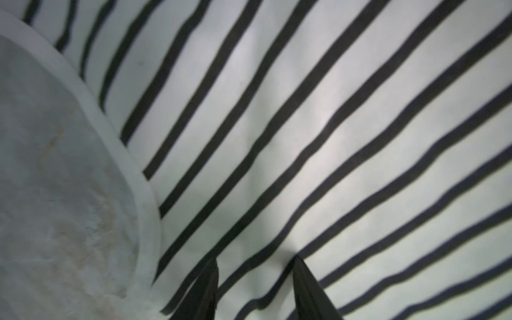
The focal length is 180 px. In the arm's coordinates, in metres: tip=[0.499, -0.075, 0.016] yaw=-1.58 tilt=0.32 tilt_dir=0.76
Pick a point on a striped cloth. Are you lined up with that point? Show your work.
Striped cloth: pixel (312, 124)
Where the gripper would land: (253, 258)
Error right in the image ~ 0.026 m
Error up in the image ~ 0.068 m
Image right, in the arm's axes = (cos(yaw), sin(yaw)) = (cos(-1.58), sin(-1.58)) = (-0.009, -1.000)
Image up, in the arm's axes = (-sin(yaw), cos(yaw)) = (1.000, -0.009)
Move = error right * image right + error up * image up = 0.026 * (-0.009, -1.000) + 0.068 * (1.000, -0.009) = (0.068, -0.027) m
Goal = tip + move = (0.499, -0.075) + (0.068, -0.027) = (0.567, -0.102) m
Length of the move = sqrt(0.068**2 + (-0.027)**2) = 0.073 m
Lined up (within 0.02 m)? 0.073 >= 0.02, so no
